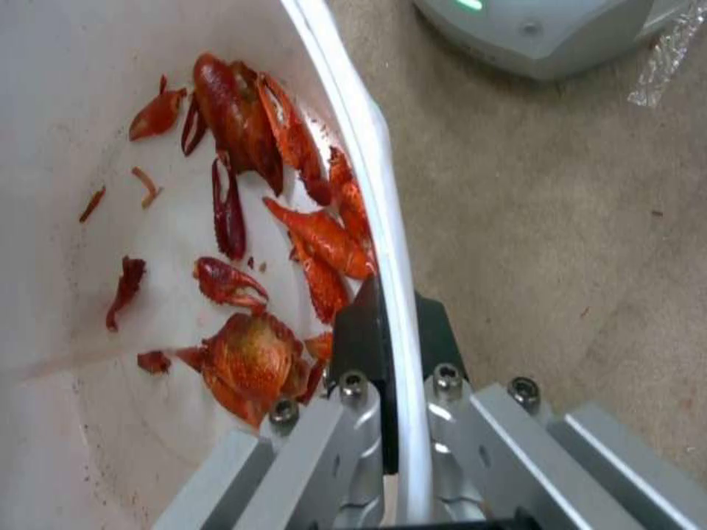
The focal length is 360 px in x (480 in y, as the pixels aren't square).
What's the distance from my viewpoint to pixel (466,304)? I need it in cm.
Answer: about 73.4cm
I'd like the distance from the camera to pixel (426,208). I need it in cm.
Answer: about 76.6cm
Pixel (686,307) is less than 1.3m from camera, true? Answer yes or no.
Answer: yes
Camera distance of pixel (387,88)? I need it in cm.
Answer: about 79.7cm
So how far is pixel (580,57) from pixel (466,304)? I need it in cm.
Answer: about 37.6cm
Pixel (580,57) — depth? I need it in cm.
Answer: about 58.3cm
